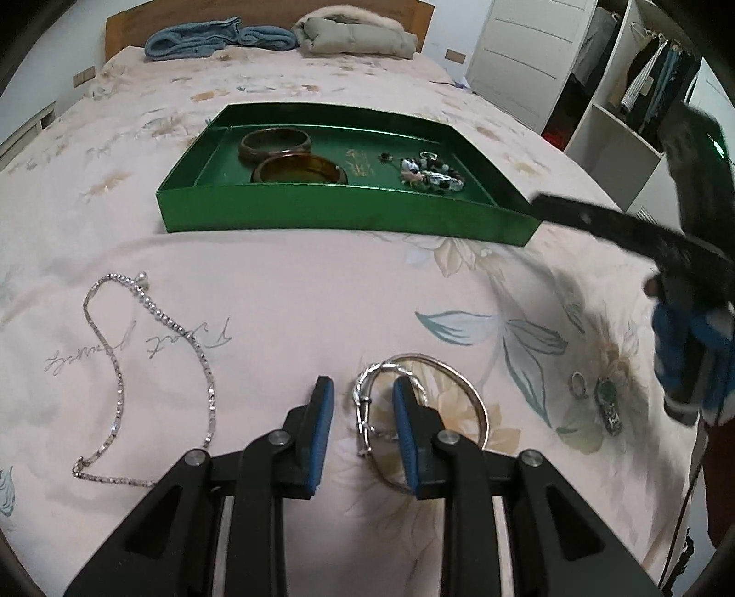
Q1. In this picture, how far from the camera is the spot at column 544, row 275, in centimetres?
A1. That's 20.9 centimetres.

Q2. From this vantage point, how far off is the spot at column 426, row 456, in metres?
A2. The spot at column 426, row 456 sits about 0.070 metres away.

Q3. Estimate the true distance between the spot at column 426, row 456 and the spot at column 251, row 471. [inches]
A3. About 1.9 inches, straight-line.

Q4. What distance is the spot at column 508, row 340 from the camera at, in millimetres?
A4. 160 millimetres.

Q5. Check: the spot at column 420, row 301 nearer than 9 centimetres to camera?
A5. no

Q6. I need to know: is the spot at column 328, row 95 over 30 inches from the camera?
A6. no

